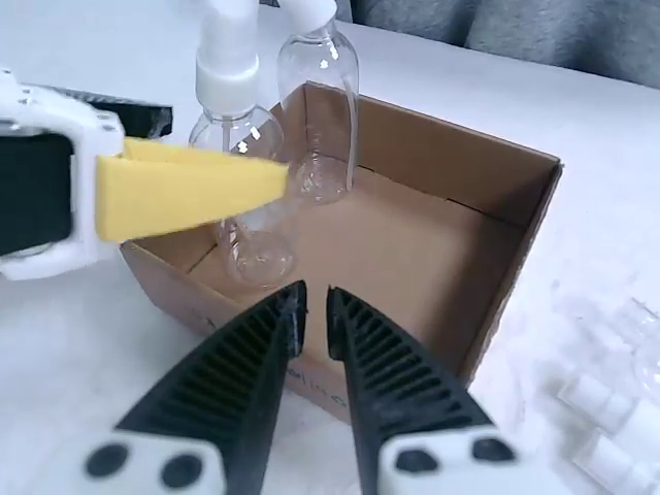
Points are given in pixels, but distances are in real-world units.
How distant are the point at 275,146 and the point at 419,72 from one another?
263mm

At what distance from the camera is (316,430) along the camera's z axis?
21.4 cm

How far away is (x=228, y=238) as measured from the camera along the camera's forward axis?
24.4 centimetres

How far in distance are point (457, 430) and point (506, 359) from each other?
0.545ft

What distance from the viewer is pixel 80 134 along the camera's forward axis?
12.7 centimetres

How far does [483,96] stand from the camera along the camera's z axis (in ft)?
1.31

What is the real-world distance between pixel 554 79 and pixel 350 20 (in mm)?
202

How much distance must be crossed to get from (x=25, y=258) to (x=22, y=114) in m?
0.04

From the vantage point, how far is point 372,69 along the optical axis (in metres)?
0.44

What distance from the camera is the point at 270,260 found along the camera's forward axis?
26.2 centimetres

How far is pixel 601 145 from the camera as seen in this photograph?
34.9 cm

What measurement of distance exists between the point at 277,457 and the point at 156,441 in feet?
0.47

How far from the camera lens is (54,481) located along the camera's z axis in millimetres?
68

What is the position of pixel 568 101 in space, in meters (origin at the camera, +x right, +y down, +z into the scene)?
(0.190, -0.122, 0.389)

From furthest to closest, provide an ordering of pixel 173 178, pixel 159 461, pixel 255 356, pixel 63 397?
1. pixel 63 397
2. pixel 173 178
3. pixel 255 356
4. pixel 159 461

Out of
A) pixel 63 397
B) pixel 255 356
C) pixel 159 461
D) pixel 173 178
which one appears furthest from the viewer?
pixel 63 397

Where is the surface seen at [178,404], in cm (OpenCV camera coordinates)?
(-3.1, 3.0, 8.8)

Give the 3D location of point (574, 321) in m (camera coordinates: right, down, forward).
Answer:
(0.125, 0.039, 0.248)

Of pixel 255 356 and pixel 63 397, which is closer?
pixel 255 356

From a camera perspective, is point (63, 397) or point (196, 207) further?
point (63, 397)

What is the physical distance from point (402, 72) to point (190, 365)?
0.39 meters

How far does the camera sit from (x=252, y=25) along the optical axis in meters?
0.17

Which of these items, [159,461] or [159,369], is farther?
[159,369]
